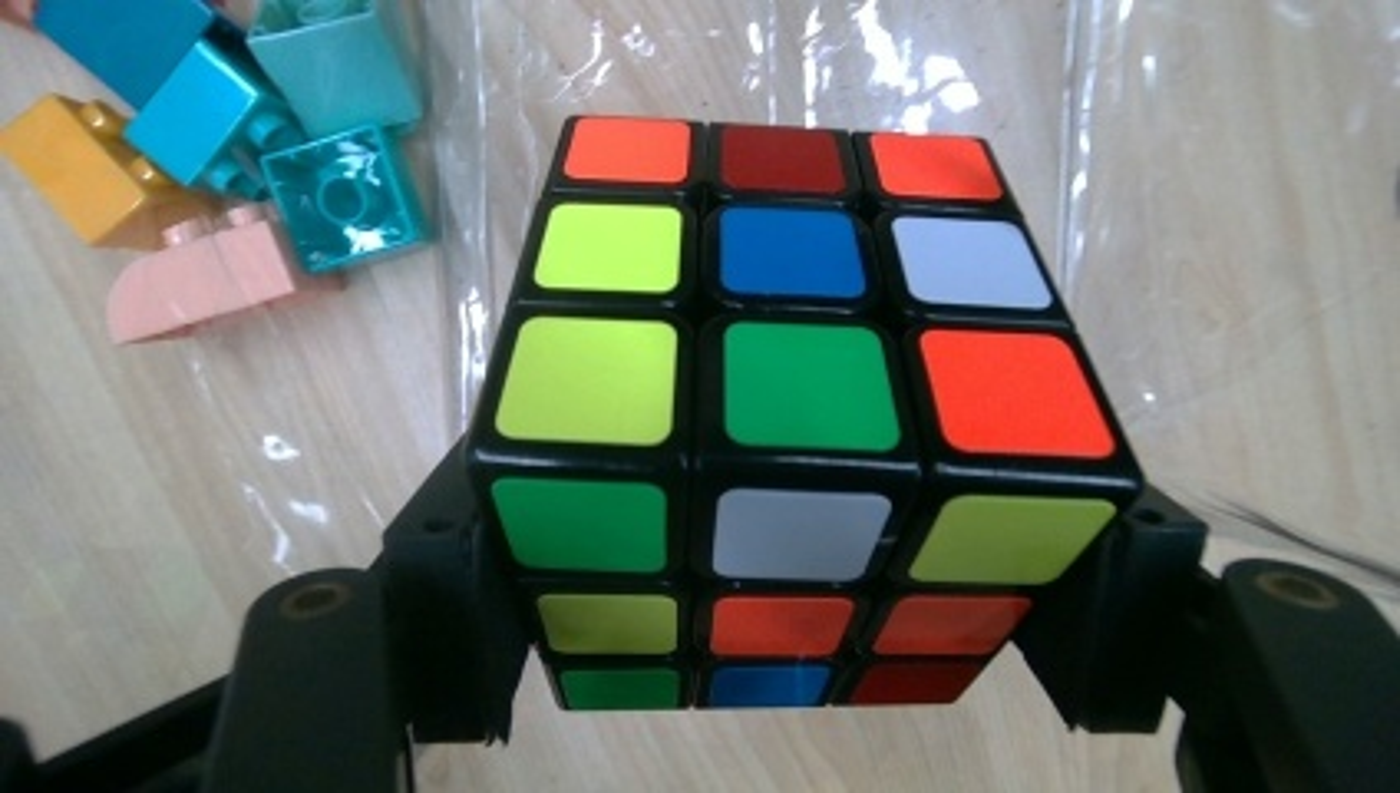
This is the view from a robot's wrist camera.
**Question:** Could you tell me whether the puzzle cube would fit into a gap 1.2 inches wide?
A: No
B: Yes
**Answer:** A

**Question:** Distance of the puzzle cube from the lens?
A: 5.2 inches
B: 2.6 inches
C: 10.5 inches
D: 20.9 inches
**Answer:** B

